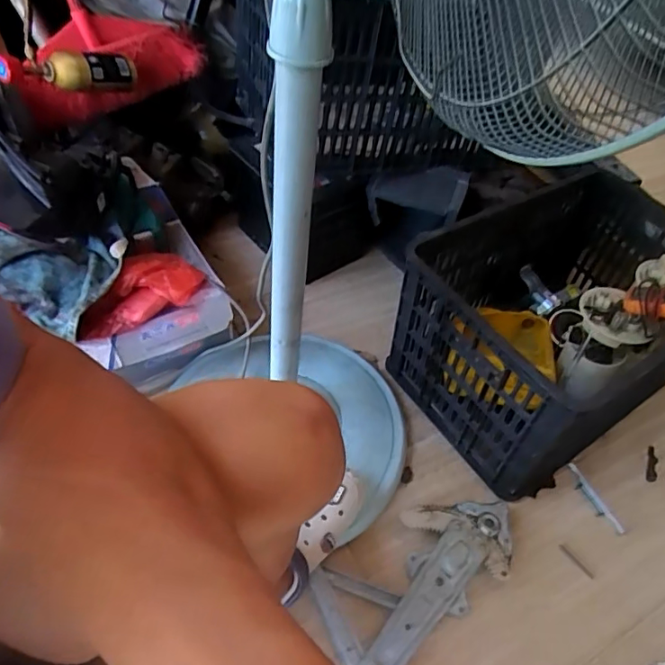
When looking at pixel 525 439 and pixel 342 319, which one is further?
pixel 342 319

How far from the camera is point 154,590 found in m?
0.191

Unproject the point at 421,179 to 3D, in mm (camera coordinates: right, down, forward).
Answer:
(162, -272, 924)

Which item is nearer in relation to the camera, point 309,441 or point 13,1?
point 309,441

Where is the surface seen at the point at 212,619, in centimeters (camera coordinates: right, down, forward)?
(-4.0, 9.8, 18.1)

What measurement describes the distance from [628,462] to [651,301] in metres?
0.288

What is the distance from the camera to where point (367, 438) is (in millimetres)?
800

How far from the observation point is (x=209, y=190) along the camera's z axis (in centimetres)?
103.6

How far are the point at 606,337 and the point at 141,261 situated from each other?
0.694m

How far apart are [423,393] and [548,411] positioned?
0.272 m

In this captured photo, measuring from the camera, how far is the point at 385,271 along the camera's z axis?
1.070 meters

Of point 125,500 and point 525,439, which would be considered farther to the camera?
point 525,439

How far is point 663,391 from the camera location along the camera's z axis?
2.988 ft

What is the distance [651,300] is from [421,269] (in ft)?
1.061

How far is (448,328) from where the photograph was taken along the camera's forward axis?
28.62 inches

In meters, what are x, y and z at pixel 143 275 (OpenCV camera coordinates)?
(-0.276, -0.084, 0.800)

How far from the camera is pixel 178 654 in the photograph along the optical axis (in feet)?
0.579

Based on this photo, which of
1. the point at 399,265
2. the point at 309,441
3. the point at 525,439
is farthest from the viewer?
the point at 399,265

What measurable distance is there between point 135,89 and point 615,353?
0.923 metres

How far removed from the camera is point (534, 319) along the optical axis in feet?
2.936

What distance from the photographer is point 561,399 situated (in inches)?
22.84

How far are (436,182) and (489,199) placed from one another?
0.100 metres

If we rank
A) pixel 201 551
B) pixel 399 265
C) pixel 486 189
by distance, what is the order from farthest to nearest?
1. pixel 399 265
2. pixel 486 189
3. pixel 201 551
